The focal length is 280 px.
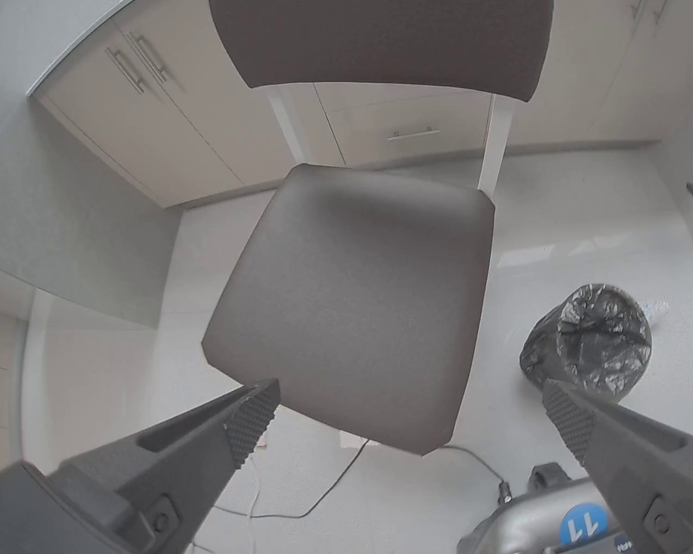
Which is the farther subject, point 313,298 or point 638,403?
point 638,403

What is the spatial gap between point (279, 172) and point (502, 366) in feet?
2.972

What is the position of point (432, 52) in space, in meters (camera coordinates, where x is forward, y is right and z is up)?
(0.217, 0.076, 0.221)

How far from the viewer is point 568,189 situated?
29.68 inches

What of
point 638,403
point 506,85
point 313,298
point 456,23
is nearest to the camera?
point 456,23

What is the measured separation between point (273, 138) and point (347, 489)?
99.2 centimetres

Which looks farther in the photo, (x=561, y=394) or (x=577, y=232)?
(x=577, y=232)

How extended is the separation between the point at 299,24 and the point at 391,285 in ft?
1.081

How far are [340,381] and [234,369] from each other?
0.491ft

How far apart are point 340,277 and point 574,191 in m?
0.914

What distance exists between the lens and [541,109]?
1.944 ft

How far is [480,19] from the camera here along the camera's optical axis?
16.8 centimetres

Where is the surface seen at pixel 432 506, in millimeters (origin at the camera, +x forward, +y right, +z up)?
(600, 191, -604)

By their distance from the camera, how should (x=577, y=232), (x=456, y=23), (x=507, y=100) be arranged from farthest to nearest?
(x=577, y=232), (x=507, y=100), (x=456, y=23)

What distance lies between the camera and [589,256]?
67.1cm

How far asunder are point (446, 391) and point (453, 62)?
35.9 centimetres

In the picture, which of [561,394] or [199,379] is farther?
[199,379]

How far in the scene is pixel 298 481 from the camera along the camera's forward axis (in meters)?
0.715

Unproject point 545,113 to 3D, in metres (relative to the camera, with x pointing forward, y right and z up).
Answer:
(0.606, 0.569, 0.479)

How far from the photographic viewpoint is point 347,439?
0.724 meters

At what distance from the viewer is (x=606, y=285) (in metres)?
0.427

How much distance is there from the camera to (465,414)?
661mm

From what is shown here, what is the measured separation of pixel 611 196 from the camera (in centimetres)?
69.4
